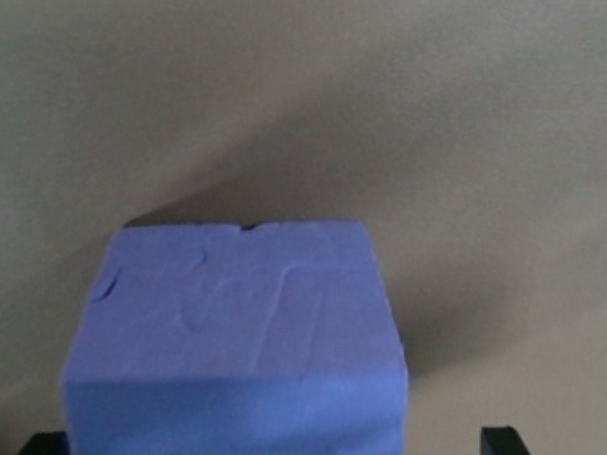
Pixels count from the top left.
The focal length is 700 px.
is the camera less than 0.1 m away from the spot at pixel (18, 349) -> No
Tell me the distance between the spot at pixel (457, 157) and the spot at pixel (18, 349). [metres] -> 0.123 m
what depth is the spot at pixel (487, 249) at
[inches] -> 7.1 in
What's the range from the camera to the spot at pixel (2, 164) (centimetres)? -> 16.2 cm
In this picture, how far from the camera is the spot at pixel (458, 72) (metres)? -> 0.158 m
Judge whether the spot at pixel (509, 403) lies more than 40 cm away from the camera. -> No
